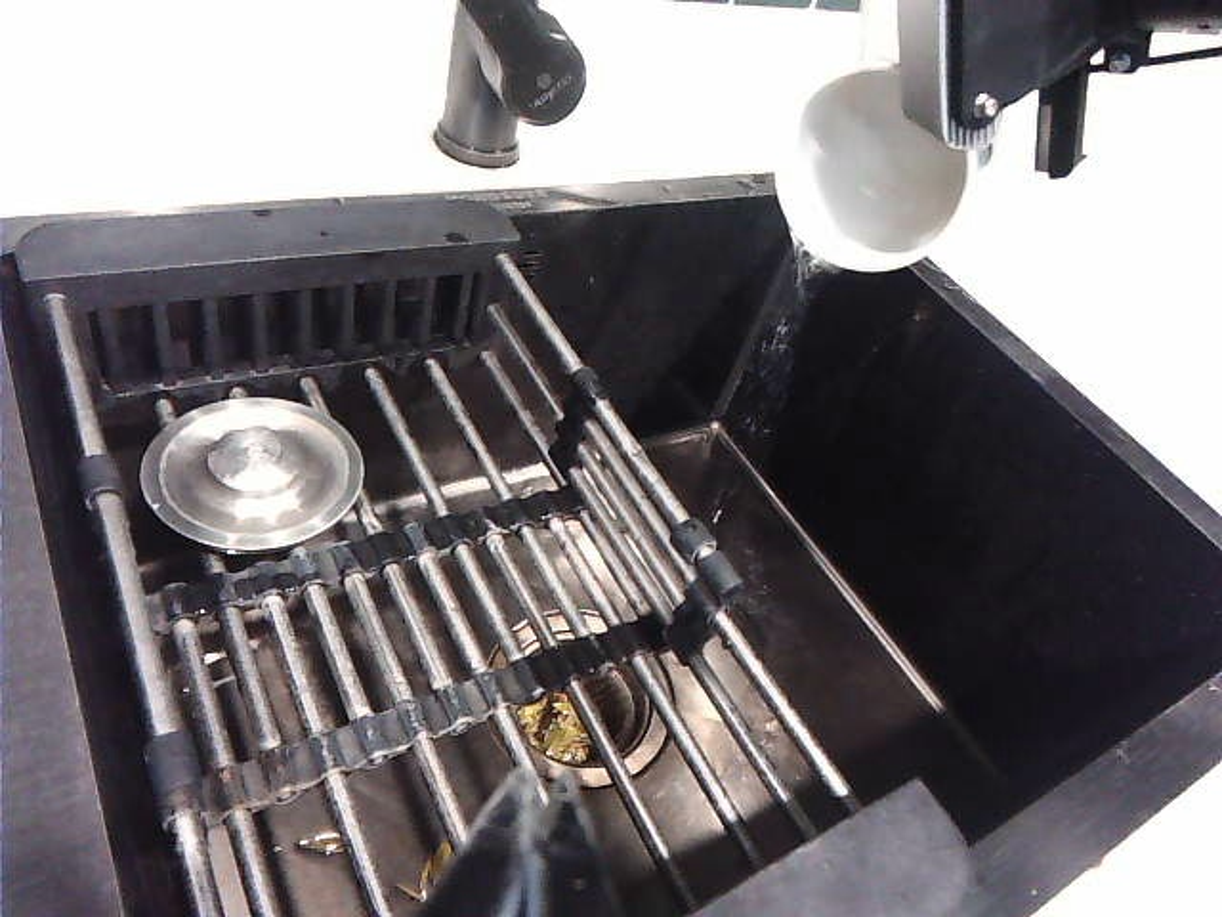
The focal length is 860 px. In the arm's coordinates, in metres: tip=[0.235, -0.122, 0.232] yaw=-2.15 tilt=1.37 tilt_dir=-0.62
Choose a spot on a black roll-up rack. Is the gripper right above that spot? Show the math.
Black roll-up rack: at (442, 612)
Spot straight below the gripper: below the picture
Gap right in the picture ≈ -0.032 m
Gap up in the picture ≈ 0.186 m
Picture right, in the arm's axes = (cos(yaw), sin(yaw)) = (cos(-2.15), sin(-2.15)) = (-0.547, -0.837)
Picture up, in the arm's axes = (-sin(yaw), cos(yaw)) = (0.837, -0.547)
Move = gap right × picture right + gap up × picture up = -0.032 × (-0.547, -0.837) + 0.186 × (0.837, -0.547) = (0.173, -0.075) m
Target = tip + move = (0.235, -0.122) + (0.173, -0.075) = (0.408, -0.197) m
Distance to move = √(0.173² + (-0.075)²) = 0.189 m
Lined up (within 0.02 m)? 0.189 ≥ 0.02, so no
